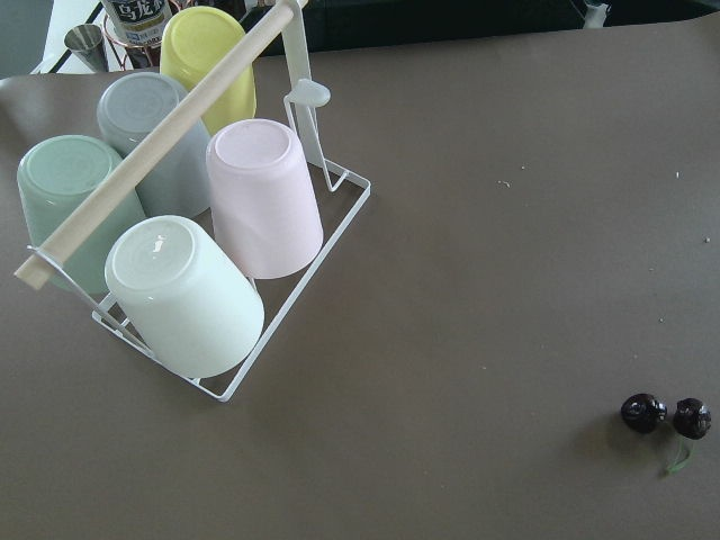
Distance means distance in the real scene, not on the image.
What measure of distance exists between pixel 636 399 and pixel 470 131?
28.6 centimetres

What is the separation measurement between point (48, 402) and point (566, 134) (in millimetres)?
516

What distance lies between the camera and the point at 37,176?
0.295m

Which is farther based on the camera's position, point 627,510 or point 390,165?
point 390,165

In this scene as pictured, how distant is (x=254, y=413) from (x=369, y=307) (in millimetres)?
124

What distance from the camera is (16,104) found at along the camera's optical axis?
0.533 metres

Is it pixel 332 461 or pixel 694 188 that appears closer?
pixel 332 461

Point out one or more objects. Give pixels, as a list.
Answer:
- cup rack [203,225]

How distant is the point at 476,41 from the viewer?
57.3 centimetres

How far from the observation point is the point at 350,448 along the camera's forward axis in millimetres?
388

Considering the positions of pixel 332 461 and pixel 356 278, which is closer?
pixel 332 461

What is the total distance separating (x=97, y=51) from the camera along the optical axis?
1.868ft

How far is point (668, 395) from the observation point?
0.406 meters

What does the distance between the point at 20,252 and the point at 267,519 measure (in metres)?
0.314

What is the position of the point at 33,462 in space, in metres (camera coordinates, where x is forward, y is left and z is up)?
(0.382, 0.240, -0.139)

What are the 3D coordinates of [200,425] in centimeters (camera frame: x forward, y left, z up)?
(39.4, 12.0, -11.5)

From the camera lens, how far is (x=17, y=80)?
1.789 feet

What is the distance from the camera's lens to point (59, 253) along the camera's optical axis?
26.4cm
